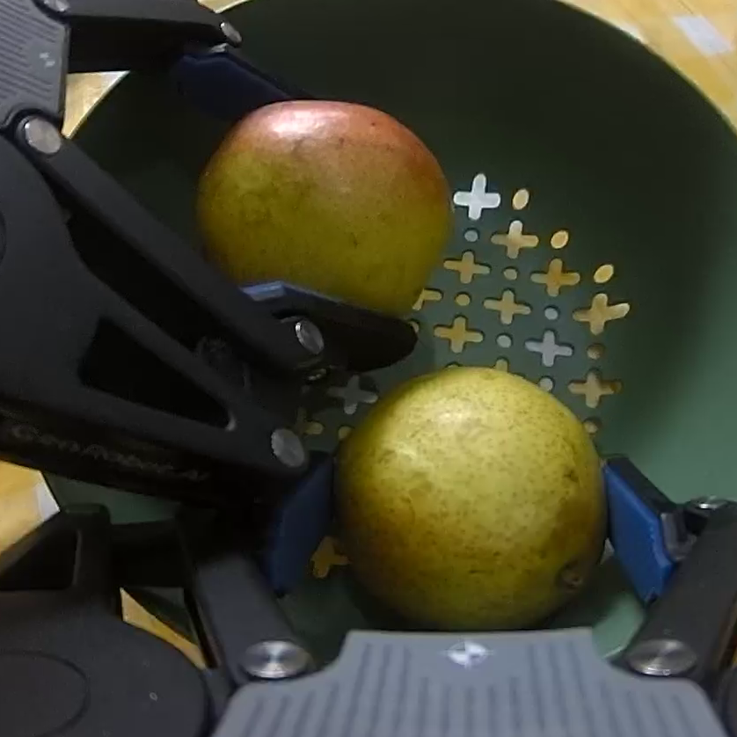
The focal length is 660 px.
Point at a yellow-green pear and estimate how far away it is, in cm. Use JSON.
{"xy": [470, 495], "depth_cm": 11.7}
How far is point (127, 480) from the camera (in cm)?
8.8
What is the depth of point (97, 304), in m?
0.084
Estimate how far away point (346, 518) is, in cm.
12.5
